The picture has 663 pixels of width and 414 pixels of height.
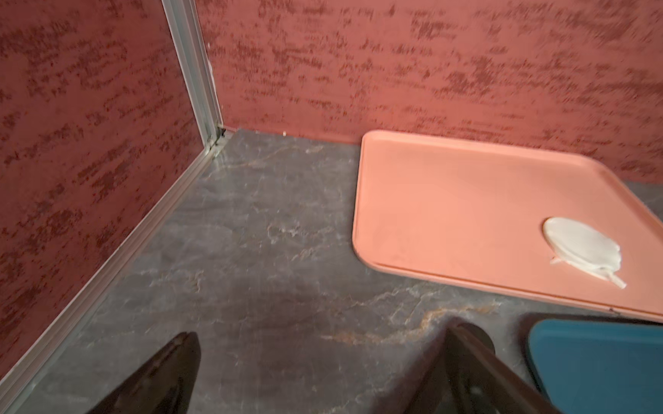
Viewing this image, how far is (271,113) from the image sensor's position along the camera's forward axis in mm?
467

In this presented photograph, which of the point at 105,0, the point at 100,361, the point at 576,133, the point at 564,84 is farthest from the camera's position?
the point at 576,133

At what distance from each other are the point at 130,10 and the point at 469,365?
1.477ft

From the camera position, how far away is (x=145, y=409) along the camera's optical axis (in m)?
0.07

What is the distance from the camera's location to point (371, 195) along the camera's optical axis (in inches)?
14.03

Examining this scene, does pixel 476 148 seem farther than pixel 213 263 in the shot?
Yes

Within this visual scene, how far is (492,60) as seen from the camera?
0.36 m

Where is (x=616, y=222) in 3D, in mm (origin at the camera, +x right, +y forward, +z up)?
(370, 350, -18)

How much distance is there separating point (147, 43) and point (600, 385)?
22.99 inches

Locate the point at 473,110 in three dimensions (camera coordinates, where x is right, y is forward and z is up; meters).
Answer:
(0.225, 0.412, 0.144)

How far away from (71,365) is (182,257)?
0.362ft

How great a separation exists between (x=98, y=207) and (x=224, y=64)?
0.28 metres

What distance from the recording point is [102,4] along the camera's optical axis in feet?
0.85

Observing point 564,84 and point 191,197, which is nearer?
point 191,197

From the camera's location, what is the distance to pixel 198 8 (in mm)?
367

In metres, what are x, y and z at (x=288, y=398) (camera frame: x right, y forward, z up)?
(-0.034, 0.201, -0.137)

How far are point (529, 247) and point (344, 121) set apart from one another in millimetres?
316

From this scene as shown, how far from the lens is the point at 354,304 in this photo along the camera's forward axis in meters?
0.26

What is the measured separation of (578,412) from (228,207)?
14.65 inches

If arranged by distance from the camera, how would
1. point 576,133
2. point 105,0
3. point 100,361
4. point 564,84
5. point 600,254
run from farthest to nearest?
point 576,133 > point 564,84 > point 600,254 > point 105,0 > point 100,361

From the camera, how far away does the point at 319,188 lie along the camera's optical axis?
0.36 metres

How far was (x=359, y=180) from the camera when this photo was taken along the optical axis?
14.33 inches
